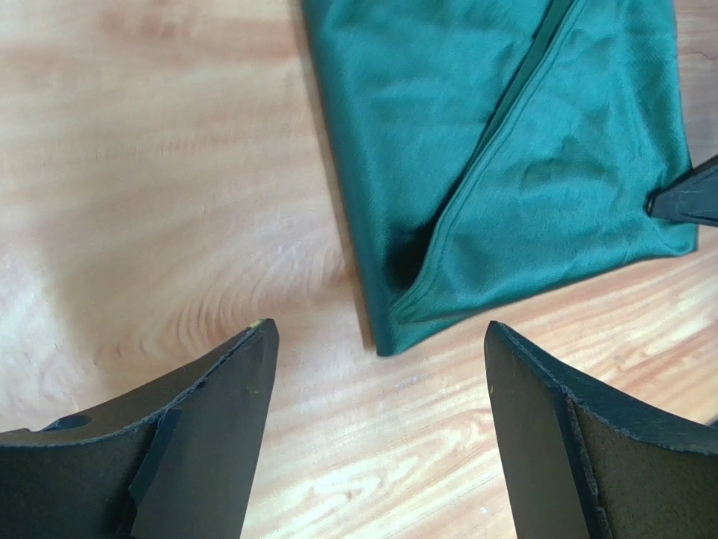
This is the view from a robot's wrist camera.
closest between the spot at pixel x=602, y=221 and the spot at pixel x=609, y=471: the spot at pixel x=609, y=471
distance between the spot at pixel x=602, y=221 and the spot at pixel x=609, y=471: 22.3 cm
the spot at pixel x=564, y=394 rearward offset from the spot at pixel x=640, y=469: 2.9 cm
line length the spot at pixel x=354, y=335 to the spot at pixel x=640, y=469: 14.9 cm
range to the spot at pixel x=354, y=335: 20.3 cm
